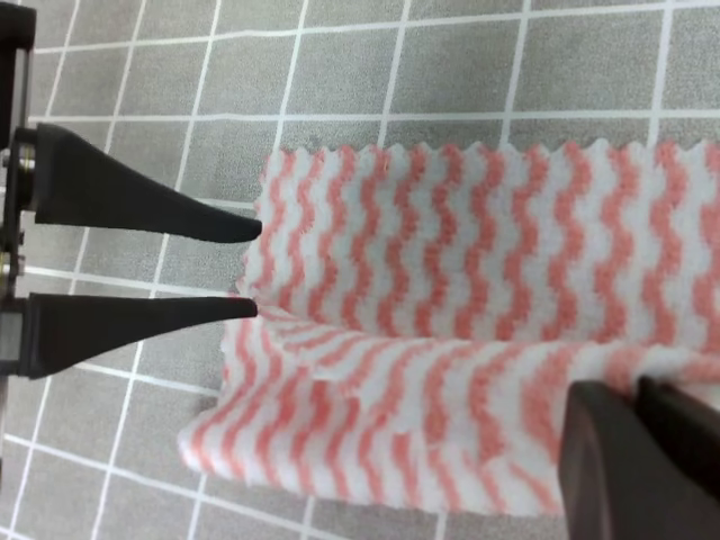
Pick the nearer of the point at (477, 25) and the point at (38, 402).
the point at (477, 25)

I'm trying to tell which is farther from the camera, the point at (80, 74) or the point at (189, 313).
the point at (80, 74)

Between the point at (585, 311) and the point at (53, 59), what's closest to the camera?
the point at (585, 311)

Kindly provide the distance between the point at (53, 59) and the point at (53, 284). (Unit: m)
approx. 0.121m

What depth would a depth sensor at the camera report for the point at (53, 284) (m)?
approx. 0.324m

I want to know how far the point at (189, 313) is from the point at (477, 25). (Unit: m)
approx. 0.159m

